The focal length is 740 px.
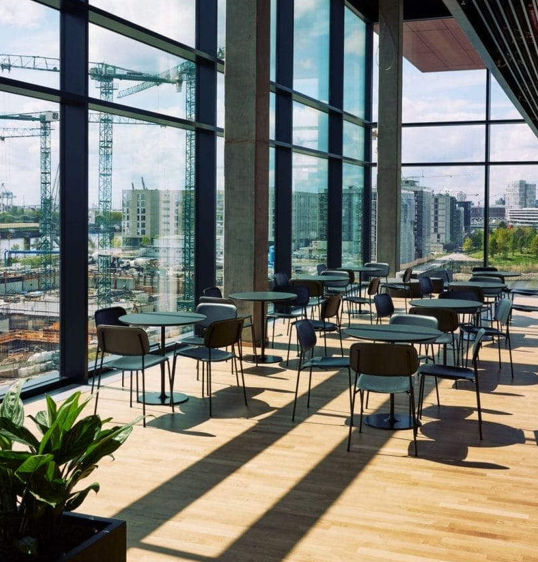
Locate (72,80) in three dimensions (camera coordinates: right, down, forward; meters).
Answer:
(-1.92, -1.97, 7.28)

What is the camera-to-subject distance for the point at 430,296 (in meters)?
10.8

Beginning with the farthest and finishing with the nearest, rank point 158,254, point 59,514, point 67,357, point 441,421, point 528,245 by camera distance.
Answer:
point 528,245 > point 158,254 > point 67,357 > point 441,421 > point 59,514

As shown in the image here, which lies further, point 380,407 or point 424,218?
point 424,218

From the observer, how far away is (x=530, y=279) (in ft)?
55.0

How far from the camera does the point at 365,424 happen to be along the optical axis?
6.11 m

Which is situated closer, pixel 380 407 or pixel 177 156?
pixel 380 407

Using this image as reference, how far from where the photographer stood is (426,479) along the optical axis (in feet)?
15.8

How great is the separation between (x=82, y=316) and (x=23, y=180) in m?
1.44

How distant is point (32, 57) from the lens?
690 centimetres

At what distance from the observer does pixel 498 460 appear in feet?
17.0

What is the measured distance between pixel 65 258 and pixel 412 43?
41.5ft

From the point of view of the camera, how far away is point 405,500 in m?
4.42

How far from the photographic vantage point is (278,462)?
5124 mm

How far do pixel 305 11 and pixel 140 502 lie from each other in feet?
37.3

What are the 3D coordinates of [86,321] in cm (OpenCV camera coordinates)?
(-182, 41, 743)

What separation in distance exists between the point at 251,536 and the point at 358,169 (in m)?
13.8

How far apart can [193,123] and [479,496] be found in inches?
260

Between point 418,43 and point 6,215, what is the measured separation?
13.2m

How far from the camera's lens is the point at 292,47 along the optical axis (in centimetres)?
1297

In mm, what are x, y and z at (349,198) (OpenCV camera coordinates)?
(1800, -1836, 16470)

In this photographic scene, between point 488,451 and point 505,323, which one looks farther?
point 505,323

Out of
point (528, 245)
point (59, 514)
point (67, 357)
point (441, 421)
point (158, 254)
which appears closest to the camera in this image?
point (59, 514)
